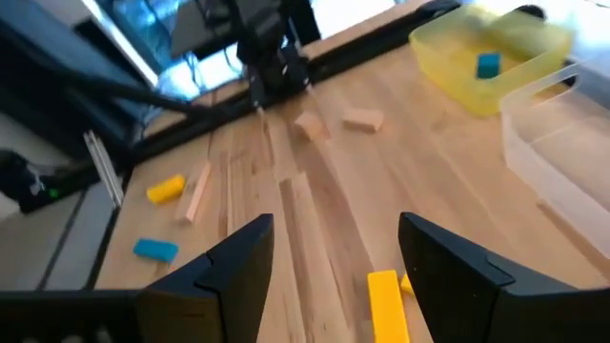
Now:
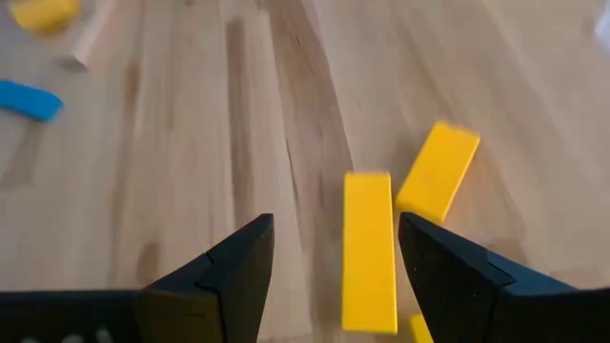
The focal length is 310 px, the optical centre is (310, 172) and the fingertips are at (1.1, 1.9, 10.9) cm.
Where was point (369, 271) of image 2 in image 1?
[390, 335]
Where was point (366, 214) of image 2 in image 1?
[384, 297]
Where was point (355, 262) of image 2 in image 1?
[381, 329]
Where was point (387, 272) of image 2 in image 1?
[402, 334]
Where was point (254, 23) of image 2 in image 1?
[298, 181]
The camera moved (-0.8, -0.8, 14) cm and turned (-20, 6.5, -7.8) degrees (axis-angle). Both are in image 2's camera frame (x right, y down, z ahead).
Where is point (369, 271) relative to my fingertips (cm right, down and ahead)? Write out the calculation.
Same point in image 1: (390, 335)
Lens distortion: small
Without the rotation = (390, 335) rotated by (20, -6.5, 7.8) degrees = (334, 218)
Shift in y = 218 - 271 = -53 px
Pixels from centre = 218 - 172 = 46 px
Depth = (focal length * move down - pixels from centre * move ahead) / shift = (310 * (-0.8) - 46 * 14) / (-53) = (-248 - 644) / (-53) = -892 / (-53) = 16.8 cm
Right of the camera = (x - centre x) * depth / focal length = (369 - 310) * 16.8 / 310 = 3.2 cm
Down from the camera = (y - centre y) * depth / focal length = (271 - 172) * 16.8 / 310 = 5.4 cm
Offset = (right, down, depth) - fingertips = (3.2, 5.4, 16.8) - (1.1, 1.9, 10.9) = (2.1, 3.5, 5.9) cm
If I closed now, would that point be between the fingertips? no
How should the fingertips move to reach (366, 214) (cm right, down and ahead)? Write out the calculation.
Same point in image 1: (384, 297)
Lens distortion: small
Without the rotation = (384, 297) rotated by (20, -6.5, 7.8) degrees = (334, 187)
Shift in x = 334 - 366 = -32 px
Pixels from centre = 334 - 310 = 24 px
Depth = (focal length * move right - pixels from centre * move ahead) / shift = (310 * (-0.8) - 24 * 14) / (-32) = (-248 - 336) / (-32) = -584 / (-32) = 18.2 cm
Right of the camera = (x - centre x) * depth / focal length = (366 - 310) * 18.2 / 310 = 3.3 cm
Down from the camera = (y - centre y) * depth / focal length = (214 - 172) * 18.2 / 310 = 2.5 cm
Offset = (right, down, depth) - fingertips = (3.3, 2.5, 18.2) - (1.1, 1.9, 10.9) = (2.2, 0.6, 7.3) cm
If I closed now, would that point be between the fingertips? no
